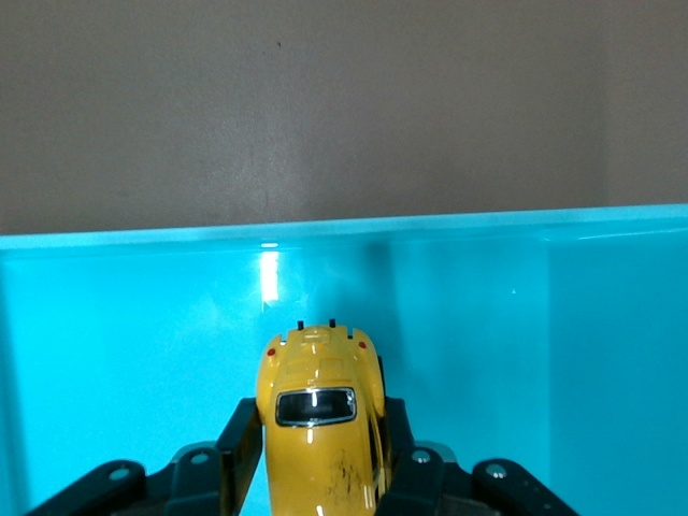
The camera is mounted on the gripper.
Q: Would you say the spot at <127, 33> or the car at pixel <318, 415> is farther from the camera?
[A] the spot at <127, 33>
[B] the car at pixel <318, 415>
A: A
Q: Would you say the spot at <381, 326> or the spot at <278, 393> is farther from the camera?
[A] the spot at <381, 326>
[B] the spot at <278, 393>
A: A
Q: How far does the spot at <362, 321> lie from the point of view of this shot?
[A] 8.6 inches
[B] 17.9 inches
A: A
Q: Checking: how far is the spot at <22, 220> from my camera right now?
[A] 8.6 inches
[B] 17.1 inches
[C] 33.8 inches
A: A
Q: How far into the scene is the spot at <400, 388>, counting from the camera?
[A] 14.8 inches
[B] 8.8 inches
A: B
